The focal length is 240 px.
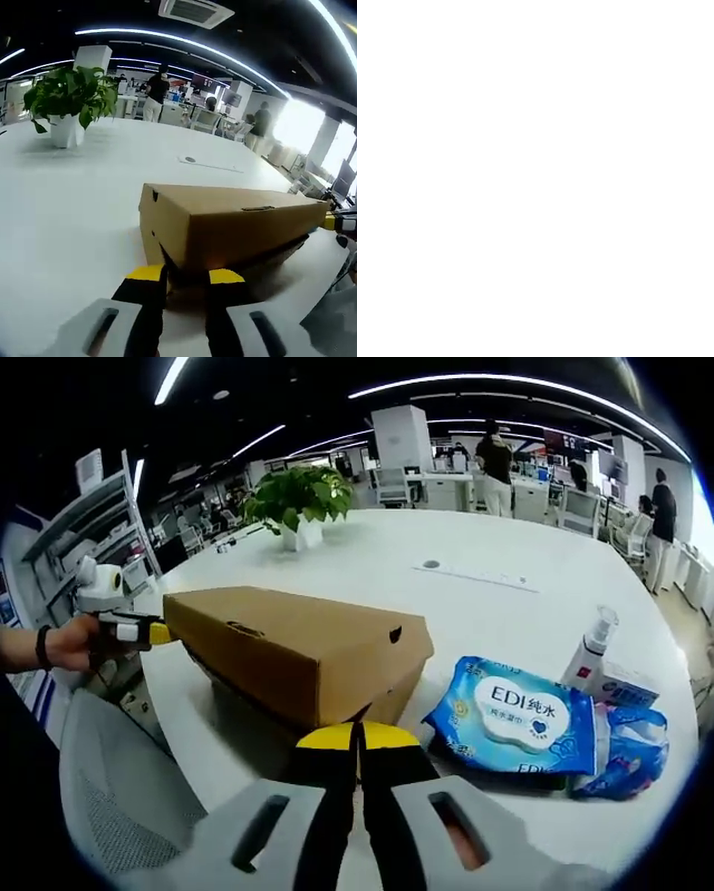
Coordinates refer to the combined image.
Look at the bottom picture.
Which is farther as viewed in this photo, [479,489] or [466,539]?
[479,489]

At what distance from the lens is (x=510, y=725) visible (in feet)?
0.528

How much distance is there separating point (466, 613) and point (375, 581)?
0.679 ft

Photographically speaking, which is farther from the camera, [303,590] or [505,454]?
[505,454]

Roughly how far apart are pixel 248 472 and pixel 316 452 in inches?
75.70

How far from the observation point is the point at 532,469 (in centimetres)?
313.0

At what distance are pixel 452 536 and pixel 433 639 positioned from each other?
18.08 inches

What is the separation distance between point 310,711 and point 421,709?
0.181 meters

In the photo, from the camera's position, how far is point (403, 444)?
4.015 meters

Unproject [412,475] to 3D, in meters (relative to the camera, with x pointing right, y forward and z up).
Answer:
(0.826, 3.024, 2.202)

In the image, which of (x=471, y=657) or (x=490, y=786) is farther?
(x=471, y=657)

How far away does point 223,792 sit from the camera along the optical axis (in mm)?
180

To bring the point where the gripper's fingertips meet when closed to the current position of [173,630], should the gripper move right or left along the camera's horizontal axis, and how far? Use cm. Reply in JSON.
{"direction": "left", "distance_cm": 22.2}

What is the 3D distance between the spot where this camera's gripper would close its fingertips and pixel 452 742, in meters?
0.091

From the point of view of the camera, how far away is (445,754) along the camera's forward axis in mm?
191

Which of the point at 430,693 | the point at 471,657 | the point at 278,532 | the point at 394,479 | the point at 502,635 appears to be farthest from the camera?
the point at 394,479

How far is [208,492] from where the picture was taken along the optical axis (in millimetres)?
4567

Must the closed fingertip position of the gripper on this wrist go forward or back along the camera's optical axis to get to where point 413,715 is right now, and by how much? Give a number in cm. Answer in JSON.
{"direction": "forward", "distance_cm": 11.0}

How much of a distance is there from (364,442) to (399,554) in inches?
237.85

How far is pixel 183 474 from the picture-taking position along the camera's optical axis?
3725 millimetres

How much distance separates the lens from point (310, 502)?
24.92 inches

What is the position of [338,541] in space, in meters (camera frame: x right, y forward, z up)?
(-0.065, 0.768, 0.269)

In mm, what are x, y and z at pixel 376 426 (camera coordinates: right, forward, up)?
(423, 3976, 4388)

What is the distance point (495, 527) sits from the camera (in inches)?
26.57

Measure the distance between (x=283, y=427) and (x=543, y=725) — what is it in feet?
20.227

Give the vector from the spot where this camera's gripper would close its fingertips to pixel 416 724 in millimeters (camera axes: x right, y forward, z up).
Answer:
(51, 100, -56)

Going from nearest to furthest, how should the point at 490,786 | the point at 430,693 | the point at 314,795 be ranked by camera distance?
the point at 314,795
the point at 490,786
the point at 430,693
